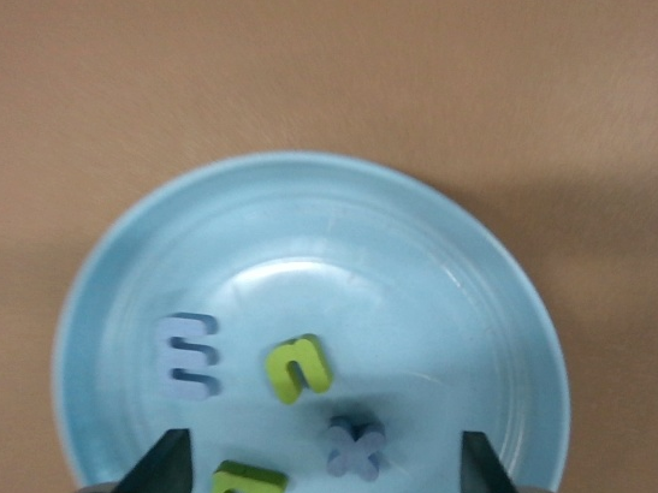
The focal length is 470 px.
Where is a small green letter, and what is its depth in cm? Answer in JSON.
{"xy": [300, 369], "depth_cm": 19.5}
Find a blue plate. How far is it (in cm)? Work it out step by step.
Position in the image: (470, 301)
Opposite edges: (54, 358), (562, 358)
Span in pixels = 562 - 54 = 508 px
True span ≈ 19.2 cm
Distance = focal length × true span / span in pixels = 470 × 19.2 / 508 = 17.8 cm
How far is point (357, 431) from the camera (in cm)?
19.6
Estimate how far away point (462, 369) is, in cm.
18.7
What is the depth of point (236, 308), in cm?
19.5
